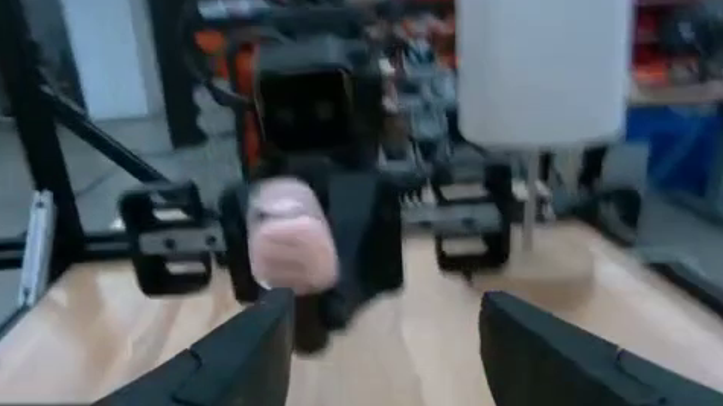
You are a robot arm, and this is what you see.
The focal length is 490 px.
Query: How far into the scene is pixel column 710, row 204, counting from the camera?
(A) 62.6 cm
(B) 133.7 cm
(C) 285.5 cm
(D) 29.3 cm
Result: C
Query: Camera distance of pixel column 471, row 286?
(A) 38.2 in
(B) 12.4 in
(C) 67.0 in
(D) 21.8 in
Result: D
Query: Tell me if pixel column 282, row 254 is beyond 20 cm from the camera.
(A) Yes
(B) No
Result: B
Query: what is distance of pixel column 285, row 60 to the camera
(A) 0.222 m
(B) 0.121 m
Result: A
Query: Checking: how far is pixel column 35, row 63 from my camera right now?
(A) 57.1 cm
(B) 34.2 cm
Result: A
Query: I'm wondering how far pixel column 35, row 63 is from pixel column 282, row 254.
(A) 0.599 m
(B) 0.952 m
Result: A
